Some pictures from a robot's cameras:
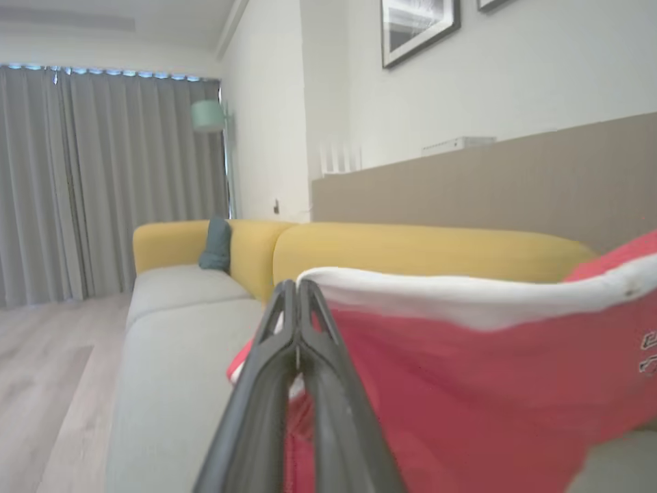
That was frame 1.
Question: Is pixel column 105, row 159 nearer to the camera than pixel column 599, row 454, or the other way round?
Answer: pixel column 599, row 454

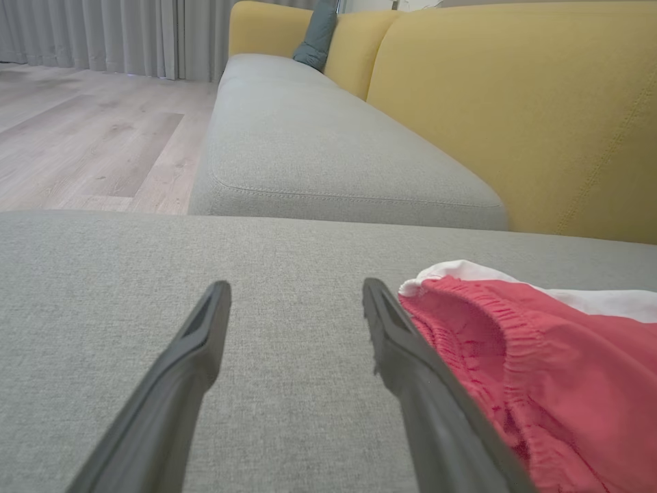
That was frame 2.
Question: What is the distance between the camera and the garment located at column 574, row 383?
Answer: 15 cm

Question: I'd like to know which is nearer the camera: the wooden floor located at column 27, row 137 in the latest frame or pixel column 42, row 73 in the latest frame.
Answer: the wooden floor located at column 27, row 137 in the latest frame

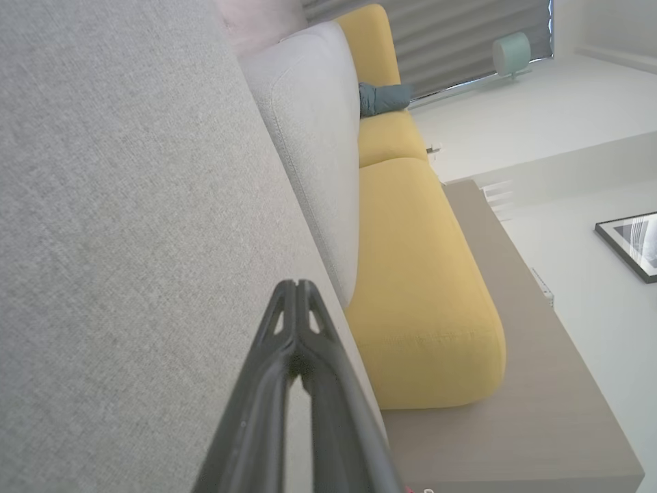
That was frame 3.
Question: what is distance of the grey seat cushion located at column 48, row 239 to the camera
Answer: 12 cm

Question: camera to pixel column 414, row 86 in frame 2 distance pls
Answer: 109 cm

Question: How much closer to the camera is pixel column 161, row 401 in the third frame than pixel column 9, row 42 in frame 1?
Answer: 241 cm

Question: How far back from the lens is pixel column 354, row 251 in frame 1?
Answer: 94 cm

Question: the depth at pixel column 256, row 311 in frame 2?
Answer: 22 cm

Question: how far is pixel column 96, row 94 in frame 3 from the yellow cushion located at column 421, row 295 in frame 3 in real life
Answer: 84 cm

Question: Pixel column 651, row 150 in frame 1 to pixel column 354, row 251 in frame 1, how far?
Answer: 61 cm

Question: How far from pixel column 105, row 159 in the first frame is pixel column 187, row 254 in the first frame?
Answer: 147 cm

